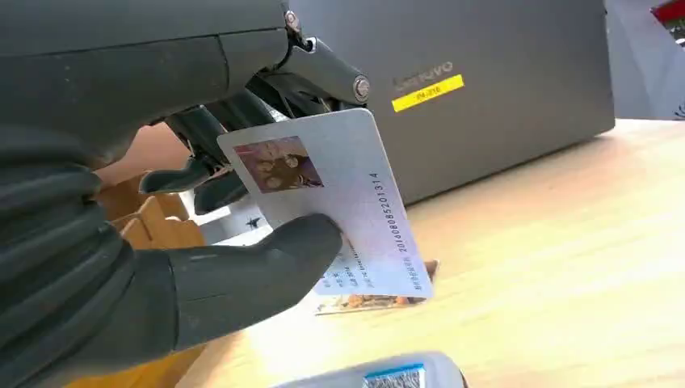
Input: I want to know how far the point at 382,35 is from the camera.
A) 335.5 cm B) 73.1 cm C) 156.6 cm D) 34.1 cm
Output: D
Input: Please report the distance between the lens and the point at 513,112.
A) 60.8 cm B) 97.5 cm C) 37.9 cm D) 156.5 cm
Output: C
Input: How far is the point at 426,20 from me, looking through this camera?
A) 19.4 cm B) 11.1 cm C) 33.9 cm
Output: C
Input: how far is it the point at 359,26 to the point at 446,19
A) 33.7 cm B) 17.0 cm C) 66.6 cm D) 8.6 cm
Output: D
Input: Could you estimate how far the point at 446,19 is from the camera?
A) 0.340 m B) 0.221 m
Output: A
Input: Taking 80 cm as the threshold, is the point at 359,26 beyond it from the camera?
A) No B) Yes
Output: A
